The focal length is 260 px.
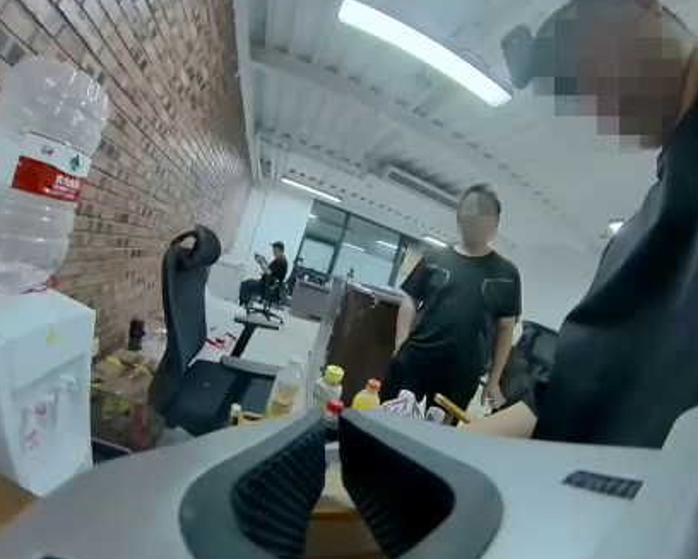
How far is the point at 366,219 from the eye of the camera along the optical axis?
4785 millimetres

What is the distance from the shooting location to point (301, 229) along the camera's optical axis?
4.658 metres

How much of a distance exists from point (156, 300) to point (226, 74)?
1.907 m

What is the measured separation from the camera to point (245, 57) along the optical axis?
1669mm

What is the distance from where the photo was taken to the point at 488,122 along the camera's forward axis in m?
2.284

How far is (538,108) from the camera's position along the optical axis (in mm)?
1802

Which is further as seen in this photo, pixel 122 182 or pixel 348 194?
pixel 348 194

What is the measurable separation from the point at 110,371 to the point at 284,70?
2.825 m

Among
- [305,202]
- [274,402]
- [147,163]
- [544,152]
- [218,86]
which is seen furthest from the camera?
[305,202]

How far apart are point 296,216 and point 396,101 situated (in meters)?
2.725

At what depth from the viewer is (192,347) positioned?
98.4 centimetres

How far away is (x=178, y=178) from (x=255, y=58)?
1531 millimetres

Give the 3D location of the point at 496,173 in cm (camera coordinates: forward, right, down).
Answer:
(301.2, 194.1, -136.7)

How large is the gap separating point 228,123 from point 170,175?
1137 millimetres

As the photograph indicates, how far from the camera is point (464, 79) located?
1414mm

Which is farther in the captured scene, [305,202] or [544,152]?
[305,202]

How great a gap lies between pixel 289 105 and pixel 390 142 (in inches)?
56.26

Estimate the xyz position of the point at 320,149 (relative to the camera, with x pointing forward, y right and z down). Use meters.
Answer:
(3.855, -0.427, -2.097)

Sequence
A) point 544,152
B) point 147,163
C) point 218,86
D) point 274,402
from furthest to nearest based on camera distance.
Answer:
point 544,152 → point 218,86 → point 147,163 → point 274,402

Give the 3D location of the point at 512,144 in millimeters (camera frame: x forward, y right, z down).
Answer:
(2479, 1859, -1503)

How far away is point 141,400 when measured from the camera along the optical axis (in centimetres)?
93.7

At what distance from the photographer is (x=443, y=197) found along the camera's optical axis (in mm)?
4068

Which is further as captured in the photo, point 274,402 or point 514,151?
point 514,151
